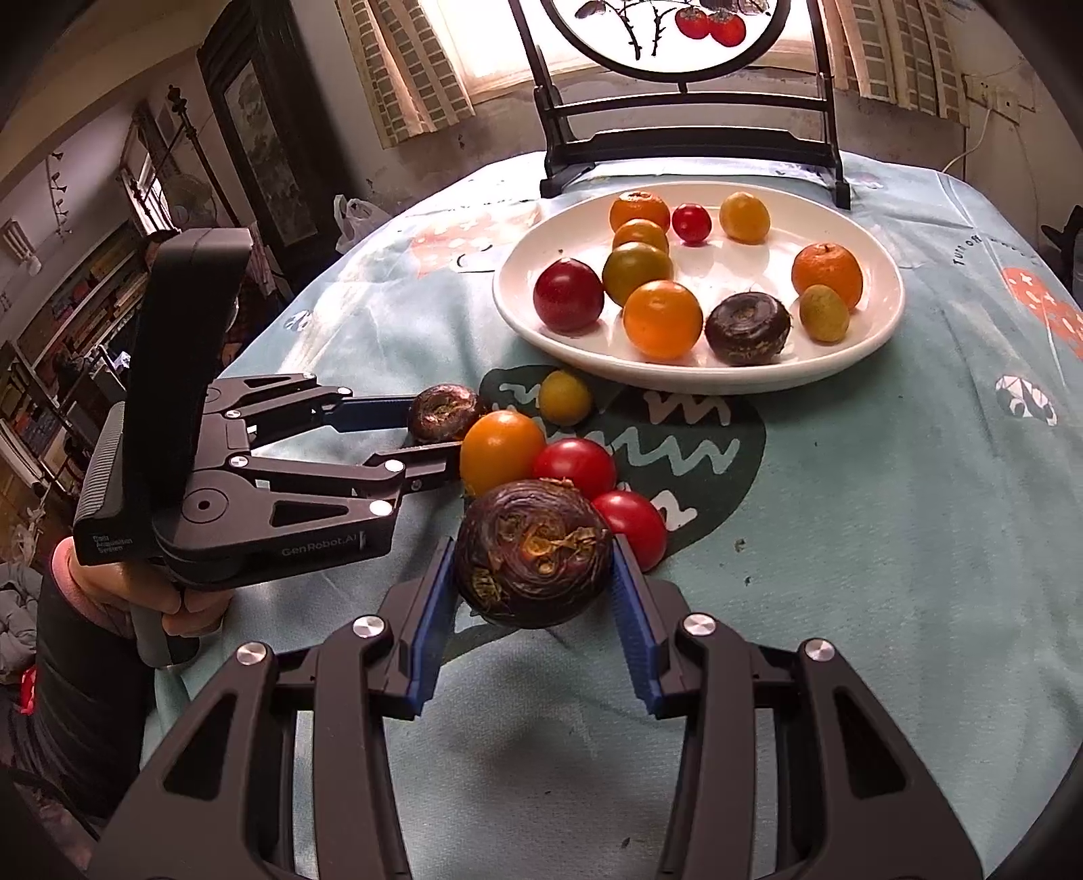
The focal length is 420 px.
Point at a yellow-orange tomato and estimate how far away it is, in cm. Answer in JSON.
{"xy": [501, 447], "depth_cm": 16.3}
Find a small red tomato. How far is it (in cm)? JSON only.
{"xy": [629, 514], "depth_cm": 13.3}
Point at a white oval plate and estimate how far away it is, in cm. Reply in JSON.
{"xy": [723, 267], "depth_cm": 24.3}
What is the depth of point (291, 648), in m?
0.154
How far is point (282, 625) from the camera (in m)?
0.163
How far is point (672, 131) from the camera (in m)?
0.375
